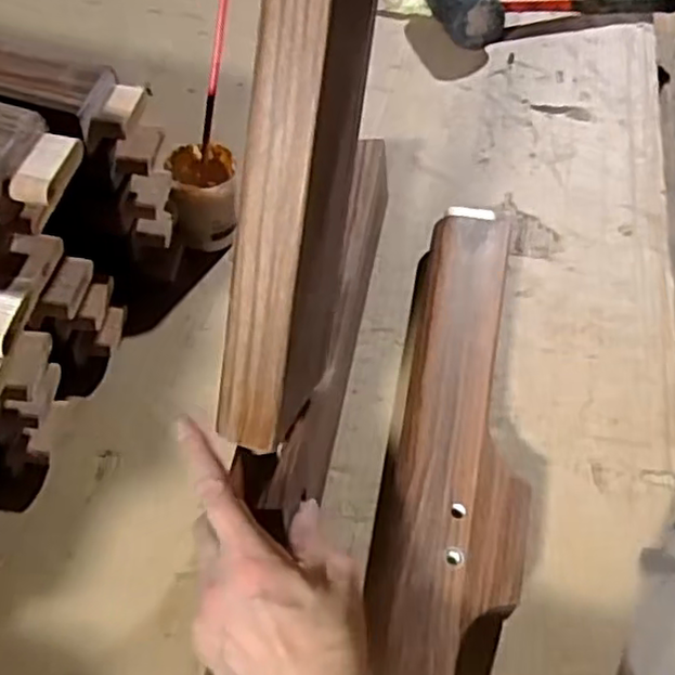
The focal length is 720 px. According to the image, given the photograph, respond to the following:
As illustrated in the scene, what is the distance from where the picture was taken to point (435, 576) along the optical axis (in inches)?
18.18

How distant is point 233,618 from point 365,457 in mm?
210

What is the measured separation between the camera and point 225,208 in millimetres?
619

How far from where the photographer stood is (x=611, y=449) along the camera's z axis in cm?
56.9

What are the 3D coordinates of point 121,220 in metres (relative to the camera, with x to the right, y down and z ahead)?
(-0.166, -0.090, 0.549)

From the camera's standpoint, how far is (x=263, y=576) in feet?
1.203

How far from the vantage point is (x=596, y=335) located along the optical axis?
2.099 feet

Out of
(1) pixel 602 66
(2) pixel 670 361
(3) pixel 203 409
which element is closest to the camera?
(3) pixel 203 409

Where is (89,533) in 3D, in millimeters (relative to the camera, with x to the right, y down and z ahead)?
(-169, 133, 493)

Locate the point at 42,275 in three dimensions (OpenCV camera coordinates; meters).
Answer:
(-0.188, -0.039, 0.456)

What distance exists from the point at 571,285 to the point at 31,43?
2.282 ft

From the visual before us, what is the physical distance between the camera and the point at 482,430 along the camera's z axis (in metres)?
0.520

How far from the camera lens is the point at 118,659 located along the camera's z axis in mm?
452

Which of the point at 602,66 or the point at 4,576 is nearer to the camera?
the point at 4,576

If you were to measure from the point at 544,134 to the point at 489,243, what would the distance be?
24.2cm

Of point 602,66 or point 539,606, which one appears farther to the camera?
point 602,66

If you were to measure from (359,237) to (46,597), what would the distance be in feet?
1.155

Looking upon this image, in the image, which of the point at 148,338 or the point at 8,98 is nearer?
the point at 8,98

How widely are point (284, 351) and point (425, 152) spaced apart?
47.7 centimetres

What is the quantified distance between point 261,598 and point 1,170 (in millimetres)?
257

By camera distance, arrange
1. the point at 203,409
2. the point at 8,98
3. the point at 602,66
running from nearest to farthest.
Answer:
the point at 8,98
the point at 203,409
the point at 602,66

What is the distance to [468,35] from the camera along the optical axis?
0.883 meters

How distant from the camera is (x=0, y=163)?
0.368m
